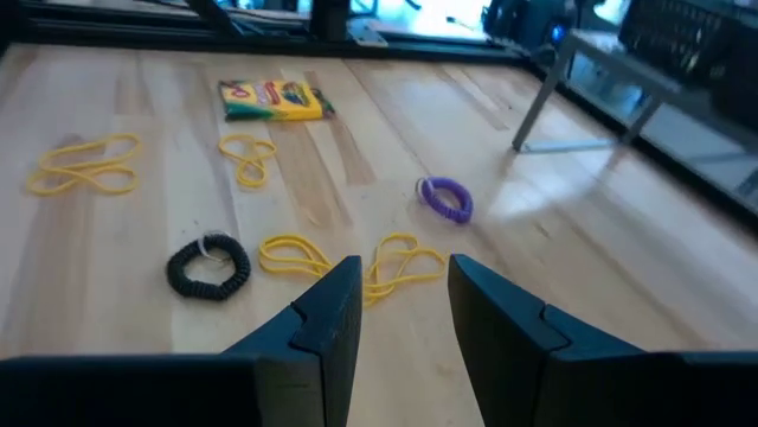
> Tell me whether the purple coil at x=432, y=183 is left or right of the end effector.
Right.
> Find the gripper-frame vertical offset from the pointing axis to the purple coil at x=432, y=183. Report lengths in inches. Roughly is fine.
2 in down.
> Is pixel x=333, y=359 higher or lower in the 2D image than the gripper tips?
Lower.
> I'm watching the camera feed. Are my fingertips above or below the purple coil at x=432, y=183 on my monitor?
Below.
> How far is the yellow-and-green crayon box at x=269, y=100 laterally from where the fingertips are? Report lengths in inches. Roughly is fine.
5 in to the left.
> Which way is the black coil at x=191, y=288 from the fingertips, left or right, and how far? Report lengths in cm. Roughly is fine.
12 cm to the left.
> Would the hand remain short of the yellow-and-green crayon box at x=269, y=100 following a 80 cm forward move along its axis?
No.
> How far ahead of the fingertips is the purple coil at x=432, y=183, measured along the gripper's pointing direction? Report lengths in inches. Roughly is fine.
Approximately 10 in.
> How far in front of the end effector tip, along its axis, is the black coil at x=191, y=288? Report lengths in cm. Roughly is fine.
Approximately 10 cm.
